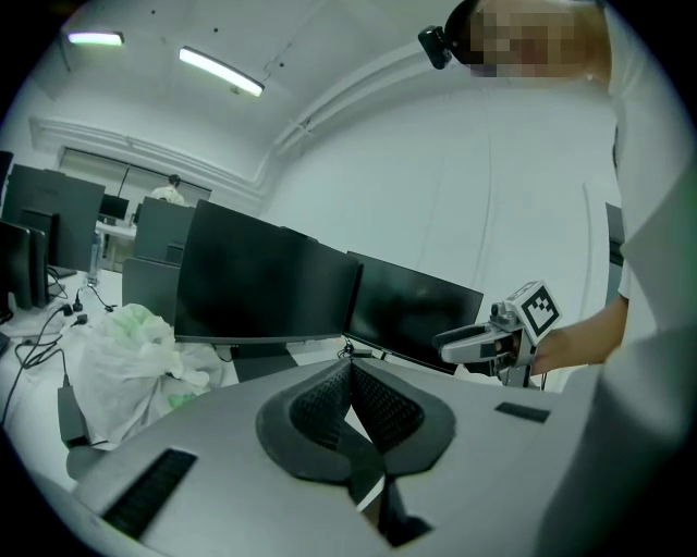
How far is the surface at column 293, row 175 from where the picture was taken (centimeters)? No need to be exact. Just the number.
241
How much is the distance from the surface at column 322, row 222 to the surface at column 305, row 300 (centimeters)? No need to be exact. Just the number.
117
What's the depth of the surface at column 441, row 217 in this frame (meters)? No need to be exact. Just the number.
0.78
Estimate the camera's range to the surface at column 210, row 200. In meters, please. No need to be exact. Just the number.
2.28
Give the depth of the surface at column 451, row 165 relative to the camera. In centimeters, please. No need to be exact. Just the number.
77
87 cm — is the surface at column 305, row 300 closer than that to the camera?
yes
